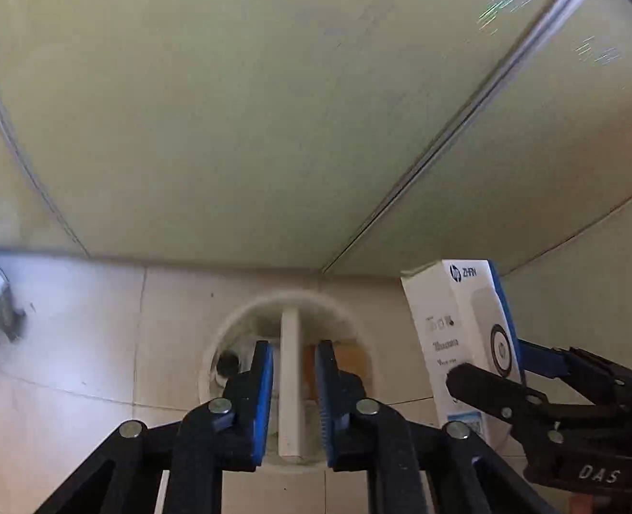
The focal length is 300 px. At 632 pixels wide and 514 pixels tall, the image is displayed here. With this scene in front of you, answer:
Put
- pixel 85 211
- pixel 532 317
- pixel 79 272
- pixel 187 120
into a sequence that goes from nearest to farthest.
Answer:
1. pixel 187 120
2. pixel 85 211
3. pixel 79 272
4. pixel 532 317

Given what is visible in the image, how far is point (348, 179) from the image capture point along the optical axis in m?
0.233

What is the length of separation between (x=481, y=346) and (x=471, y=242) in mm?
246

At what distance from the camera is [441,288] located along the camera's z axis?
0.138 m

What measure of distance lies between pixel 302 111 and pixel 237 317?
18.1 cm

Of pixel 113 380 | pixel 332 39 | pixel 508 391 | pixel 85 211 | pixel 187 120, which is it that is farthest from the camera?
pixel 113 380

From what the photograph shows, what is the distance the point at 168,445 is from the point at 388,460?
0.053 m

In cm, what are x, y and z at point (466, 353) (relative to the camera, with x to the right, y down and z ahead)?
(7.4, 4.5, 12.5)

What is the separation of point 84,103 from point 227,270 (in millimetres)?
332

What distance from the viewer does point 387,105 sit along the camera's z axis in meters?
0.164

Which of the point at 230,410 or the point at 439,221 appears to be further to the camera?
the point at 439,221

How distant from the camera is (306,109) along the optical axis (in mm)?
168

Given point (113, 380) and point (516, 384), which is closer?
point (516, 384)

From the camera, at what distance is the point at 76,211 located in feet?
0.752

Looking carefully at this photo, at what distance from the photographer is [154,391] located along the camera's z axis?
0.331 metres

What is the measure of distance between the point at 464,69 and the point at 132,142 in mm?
223

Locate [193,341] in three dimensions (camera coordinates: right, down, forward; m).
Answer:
(-0.172, 0.117, 0.379)

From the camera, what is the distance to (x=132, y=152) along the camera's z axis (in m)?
0.179

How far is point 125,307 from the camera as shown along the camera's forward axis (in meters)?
0.360

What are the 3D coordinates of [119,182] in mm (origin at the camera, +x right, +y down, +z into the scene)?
(-165, -66, 206)

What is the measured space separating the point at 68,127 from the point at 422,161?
0.265 meters

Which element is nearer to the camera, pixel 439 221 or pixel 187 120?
pixel 187 120

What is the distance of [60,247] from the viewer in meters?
0.292
